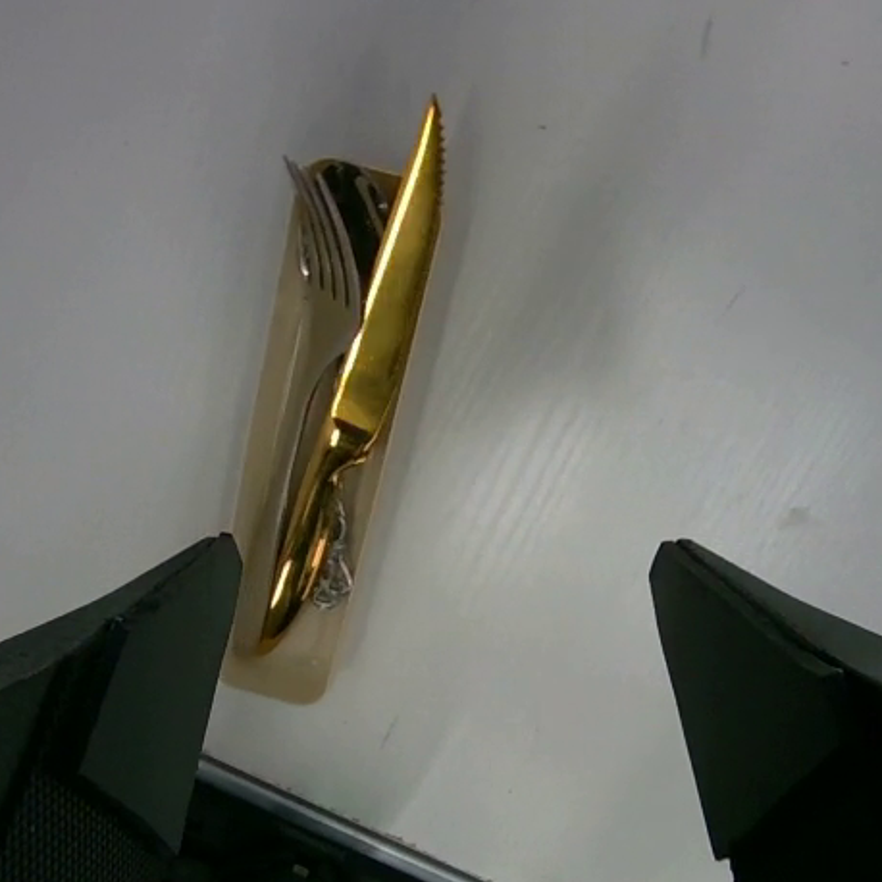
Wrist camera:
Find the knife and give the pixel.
(x=380, y=328)
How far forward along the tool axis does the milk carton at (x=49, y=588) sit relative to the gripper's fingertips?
I don't see the milk carton anywhere in the frame.
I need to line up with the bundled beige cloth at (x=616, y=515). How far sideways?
I'd need a view that shows the bundled beige cloth, and this one doesn't.
